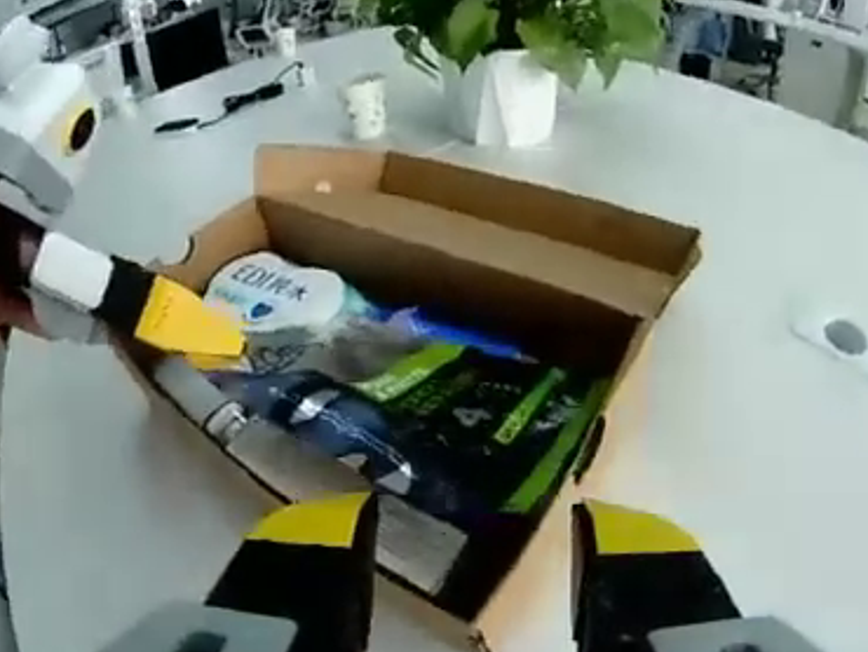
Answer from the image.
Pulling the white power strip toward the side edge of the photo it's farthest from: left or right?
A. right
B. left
B. left
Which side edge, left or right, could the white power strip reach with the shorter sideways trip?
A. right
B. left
A. right
